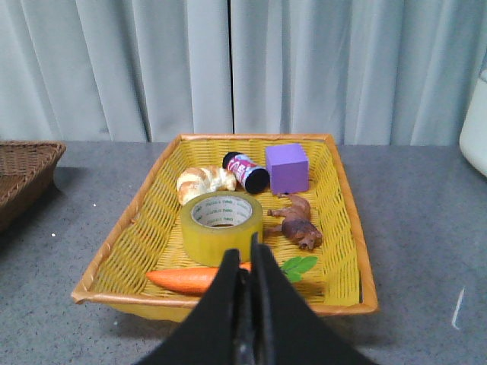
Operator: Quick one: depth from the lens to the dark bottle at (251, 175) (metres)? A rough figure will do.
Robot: 0.60 metres
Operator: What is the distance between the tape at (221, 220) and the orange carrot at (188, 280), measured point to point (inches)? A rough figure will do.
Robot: 6 inches
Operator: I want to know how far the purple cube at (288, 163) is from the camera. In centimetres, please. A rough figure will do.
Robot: 58 centimetres
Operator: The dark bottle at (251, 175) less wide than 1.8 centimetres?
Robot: no
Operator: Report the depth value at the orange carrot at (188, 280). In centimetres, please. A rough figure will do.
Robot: 42 centimetres
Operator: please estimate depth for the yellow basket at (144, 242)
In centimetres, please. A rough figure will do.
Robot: 48 centimetres
